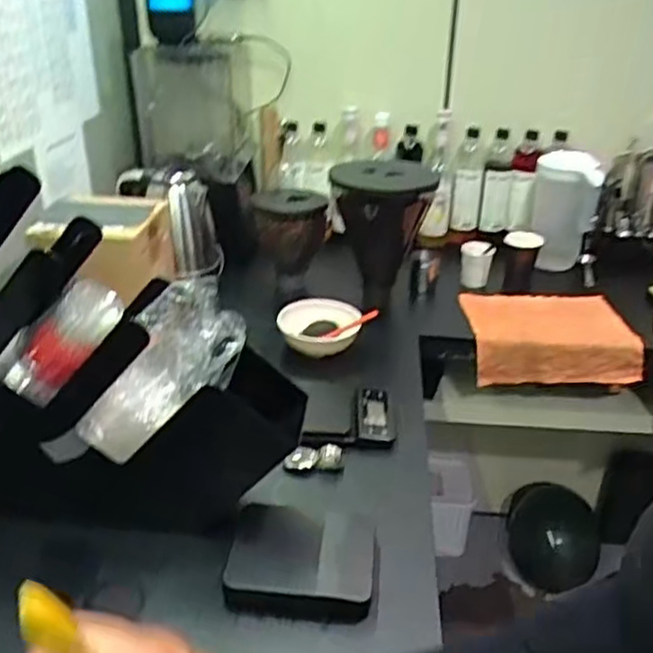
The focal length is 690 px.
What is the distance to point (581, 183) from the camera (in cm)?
149.6

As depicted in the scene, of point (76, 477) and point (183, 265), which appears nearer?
point (76, 477)

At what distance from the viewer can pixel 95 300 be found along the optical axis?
28.86 inches

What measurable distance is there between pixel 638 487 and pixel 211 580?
1.596 meters

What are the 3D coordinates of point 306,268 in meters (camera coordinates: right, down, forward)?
(-0.040, -0.114, 1.363)

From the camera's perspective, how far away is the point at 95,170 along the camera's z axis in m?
1.307

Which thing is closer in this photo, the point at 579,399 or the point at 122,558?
the point at 122,558

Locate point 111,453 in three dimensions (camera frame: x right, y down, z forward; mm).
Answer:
(-239, 142, 770)

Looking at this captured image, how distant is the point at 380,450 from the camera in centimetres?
98.6

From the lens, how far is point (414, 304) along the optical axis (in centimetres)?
148.1

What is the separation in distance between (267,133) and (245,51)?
18.7 centimetres

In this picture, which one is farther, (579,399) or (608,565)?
(608,565)

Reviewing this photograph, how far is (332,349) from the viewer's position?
116.7 cm

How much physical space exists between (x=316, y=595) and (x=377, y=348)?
0.778 m

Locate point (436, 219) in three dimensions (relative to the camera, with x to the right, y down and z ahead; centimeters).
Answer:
(26.3, -25.5, 164.9)

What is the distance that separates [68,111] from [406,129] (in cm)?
70.2

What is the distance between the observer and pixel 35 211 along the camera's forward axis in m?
1.118

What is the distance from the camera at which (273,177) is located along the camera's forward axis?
62.47 inches

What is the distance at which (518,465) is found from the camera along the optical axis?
7.070ft

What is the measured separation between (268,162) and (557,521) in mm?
1300

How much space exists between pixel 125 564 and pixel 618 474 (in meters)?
1.634

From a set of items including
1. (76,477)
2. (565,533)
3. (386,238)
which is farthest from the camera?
(565,533)

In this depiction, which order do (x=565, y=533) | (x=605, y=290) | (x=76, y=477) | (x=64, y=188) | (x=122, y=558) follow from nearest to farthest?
(x=122, y=558) → (x=76, y=477) → (x=64, y=188) → (x=605, y=290) → (x=565, y=533)
